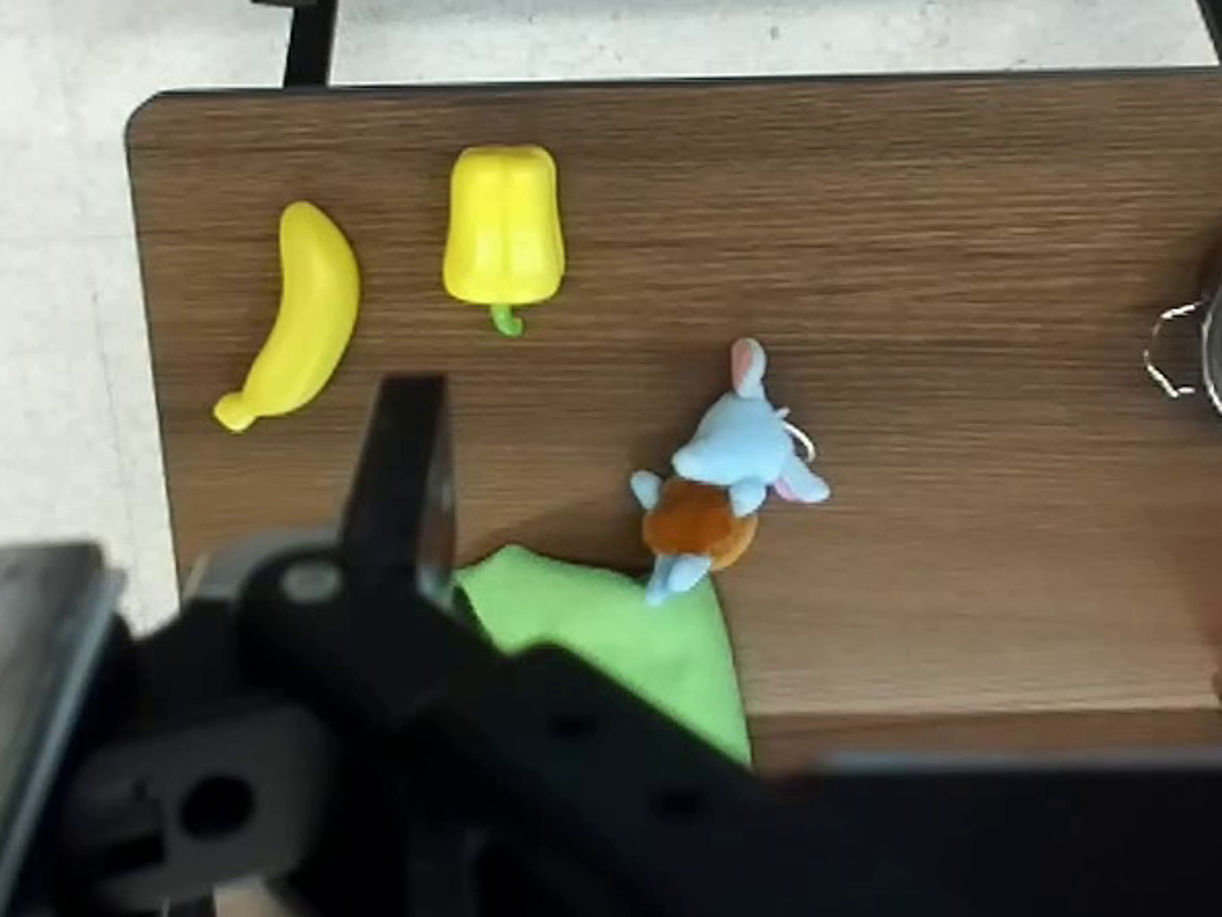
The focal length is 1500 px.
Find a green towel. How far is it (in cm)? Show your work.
Position in the image: (543, 600)
Endpoints: (486, 559), (735, 679)
Span in the image = √((735 - 486)² + (679 - 559)²) = 276 px
Real span ≈ 12.0 cm
Depth = focal length × real span / span in the image = 1500 × 12.0 / 276 = 65.2 cm
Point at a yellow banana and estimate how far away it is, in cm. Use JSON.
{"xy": [316, 310], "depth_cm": 57.1}
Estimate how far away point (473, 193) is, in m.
0.54
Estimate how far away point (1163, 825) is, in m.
0.09
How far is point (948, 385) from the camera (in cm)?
61.2
